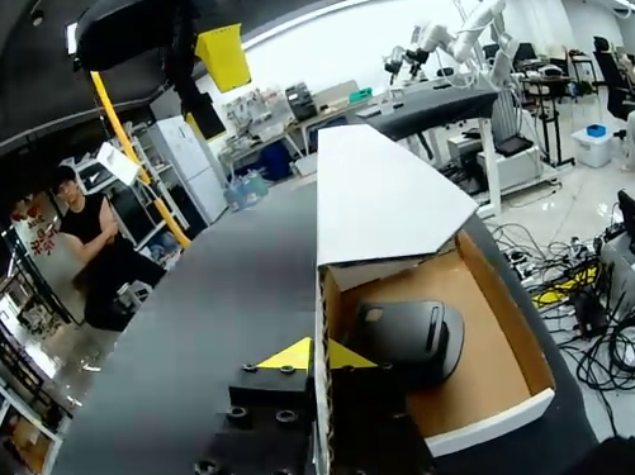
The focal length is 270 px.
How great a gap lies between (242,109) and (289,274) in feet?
16.485

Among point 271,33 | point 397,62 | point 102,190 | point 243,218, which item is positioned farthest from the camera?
point 271,33

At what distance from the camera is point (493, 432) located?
99mm

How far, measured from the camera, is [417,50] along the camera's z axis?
3.525 ft

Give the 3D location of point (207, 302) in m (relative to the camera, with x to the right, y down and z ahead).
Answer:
(-0.180, 0.105, 0.402)

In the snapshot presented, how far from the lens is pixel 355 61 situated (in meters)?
3.859

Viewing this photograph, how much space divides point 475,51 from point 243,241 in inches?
78.79

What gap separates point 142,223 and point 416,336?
352.9cm

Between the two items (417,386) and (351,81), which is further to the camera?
(351,81)

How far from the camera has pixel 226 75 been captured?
12.2 cm

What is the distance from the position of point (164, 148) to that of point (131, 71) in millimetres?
1553

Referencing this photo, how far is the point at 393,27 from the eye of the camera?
3.430 meters

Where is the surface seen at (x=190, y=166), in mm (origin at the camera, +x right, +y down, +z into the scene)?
(-2032, -1151, 3862)

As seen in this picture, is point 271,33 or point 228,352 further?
point 271,33

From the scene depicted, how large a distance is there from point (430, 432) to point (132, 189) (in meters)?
3.709

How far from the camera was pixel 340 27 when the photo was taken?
3.564 metres

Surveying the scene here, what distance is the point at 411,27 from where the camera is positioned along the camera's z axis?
3.371 m

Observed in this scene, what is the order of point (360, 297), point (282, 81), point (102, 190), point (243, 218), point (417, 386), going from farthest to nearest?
point (282, 81) > point (102, 190) > point (243, 218) > point (360, 297) > point (417, 386)

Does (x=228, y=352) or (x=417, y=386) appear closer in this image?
(x=417, y=386)

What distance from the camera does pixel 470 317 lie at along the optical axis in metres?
0.182

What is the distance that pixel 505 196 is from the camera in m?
1.495

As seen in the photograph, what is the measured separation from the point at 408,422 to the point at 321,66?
4970 millimetres

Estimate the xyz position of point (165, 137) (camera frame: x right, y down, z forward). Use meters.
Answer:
(-2.334, -1.555, 3.440)
